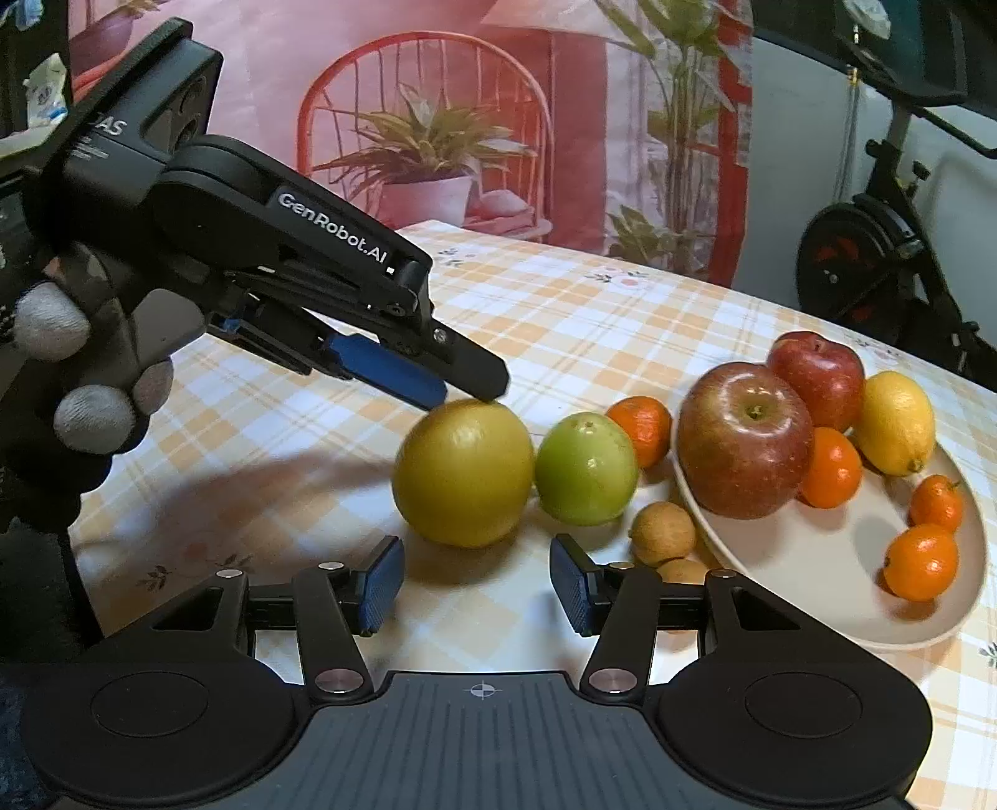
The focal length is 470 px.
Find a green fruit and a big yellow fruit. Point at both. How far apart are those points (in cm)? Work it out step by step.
Green fruit: pixel (586, 468), depth ~ 18.0 cm
Big yellow fruit: pixel (463, 473), depth ~ 16.5 cm
Difference across the image ~ 4.8 cm
Depth difference = 18.0 - 16.5 = 1.5 cm
Straight-line distance = sqrt(difference across the image**2 + depth difference**2) = sqrt(4.8**2 + 1.5**2) = 5.0 cm
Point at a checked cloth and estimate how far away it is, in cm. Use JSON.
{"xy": [281, 456], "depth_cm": 24.8}
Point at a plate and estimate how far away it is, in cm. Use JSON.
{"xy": [810, 561], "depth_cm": 16.4}
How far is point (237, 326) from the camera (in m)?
0.15
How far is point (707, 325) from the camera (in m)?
0.35
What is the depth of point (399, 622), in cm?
16.9
